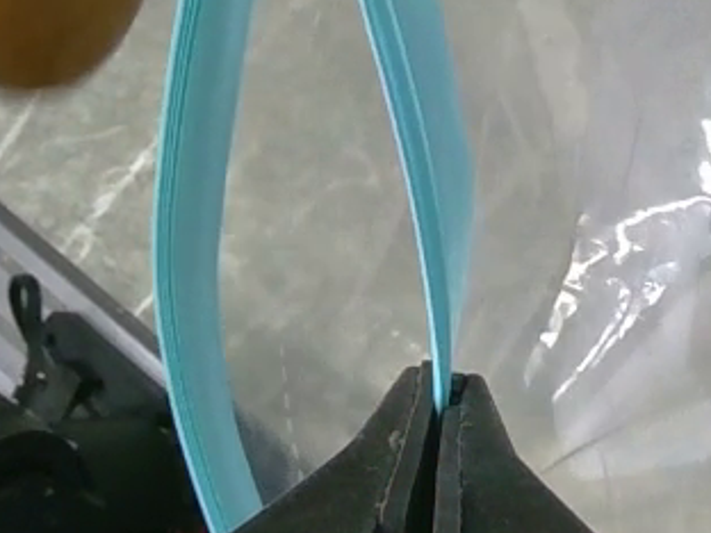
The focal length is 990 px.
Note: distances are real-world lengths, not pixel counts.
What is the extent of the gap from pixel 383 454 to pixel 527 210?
0.916 feet

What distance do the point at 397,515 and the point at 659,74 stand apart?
0.295m

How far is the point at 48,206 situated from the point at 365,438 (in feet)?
1.473

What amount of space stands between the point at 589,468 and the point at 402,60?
26.9 cm

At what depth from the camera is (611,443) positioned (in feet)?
1.153

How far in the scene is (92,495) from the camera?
1.269ft

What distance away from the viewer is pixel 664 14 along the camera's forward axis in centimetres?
35.0

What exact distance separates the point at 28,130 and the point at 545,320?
0.311 meters

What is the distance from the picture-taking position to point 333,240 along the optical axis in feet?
1.402

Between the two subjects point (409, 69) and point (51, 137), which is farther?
point (51, 137)

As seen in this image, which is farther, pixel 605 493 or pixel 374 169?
pixel 374 169

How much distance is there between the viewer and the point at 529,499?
9.2 centimetres

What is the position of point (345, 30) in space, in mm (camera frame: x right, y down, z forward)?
(-3, -102, 430)

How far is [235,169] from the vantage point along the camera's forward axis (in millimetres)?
460

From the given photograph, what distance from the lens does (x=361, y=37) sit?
0.425 metres

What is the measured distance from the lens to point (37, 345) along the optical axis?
504 mm

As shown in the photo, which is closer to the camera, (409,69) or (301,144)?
(409,69)

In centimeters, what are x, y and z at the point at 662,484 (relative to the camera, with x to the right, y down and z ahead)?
(10.9, 7.7, 34.0)

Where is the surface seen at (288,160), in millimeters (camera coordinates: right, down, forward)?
(-28, -47, 444)

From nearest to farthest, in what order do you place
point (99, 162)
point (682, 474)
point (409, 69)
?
1. point (409, 69)
2. point (682, 474)
3. point (99, 162)

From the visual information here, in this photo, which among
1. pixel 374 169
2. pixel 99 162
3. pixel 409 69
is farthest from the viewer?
pixel 99 162

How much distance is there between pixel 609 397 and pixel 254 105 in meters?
0.210

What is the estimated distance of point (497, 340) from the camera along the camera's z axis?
38.0 centimetres
